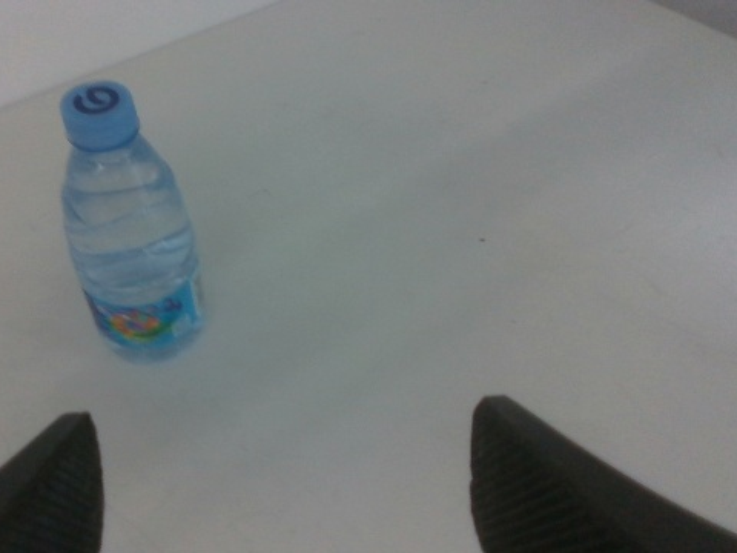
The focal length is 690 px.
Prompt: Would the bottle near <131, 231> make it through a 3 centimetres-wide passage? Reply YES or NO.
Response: NO

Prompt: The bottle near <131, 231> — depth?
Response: The depth of the bottle near <131, 231> is 337 millimetres.

